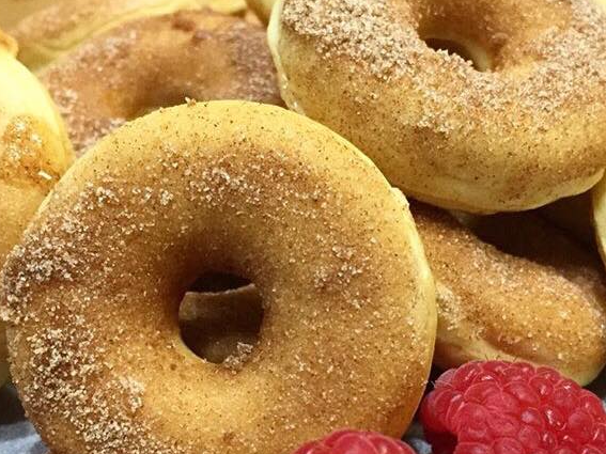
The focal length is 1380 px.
Please work out how wide the mini doughnut at column 145, row 275 is. Report lengths in centimetres.
The estimated width of the mini doughnut at column 145, row 275 is 5.9cm.
Camera distance of the mini doughnut at column 145, row 275 in centimetres?
The camera sees the mini doughnut at column 145, row 275 at a depth of 19.5cm.
